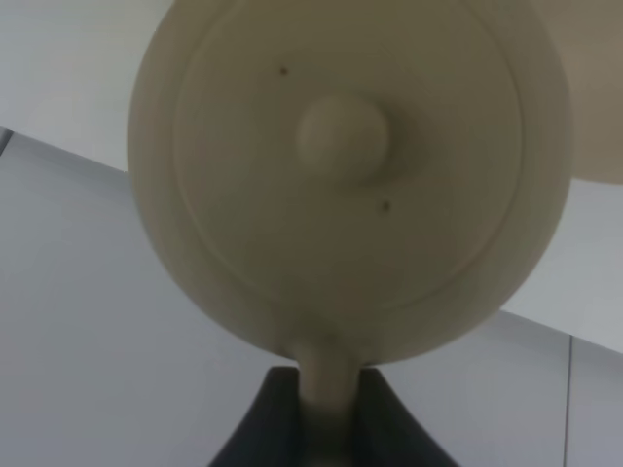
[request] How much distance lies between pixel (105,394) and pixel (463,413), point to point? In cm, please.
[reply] About 26 cm.
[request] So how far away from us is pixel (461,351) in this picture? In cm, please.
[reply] About 45 cm.
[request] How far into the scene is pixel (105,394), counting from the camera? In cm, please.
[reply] About 41 cm.
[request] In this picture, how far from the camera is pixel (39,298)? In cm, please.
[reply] About 42 cm.
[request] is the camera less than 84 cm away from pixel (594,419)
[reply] Yes.
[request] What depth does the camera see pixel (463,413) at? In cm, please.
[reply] About 44 cm.
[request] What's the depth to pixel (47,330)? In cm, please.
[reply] About 42 cm.
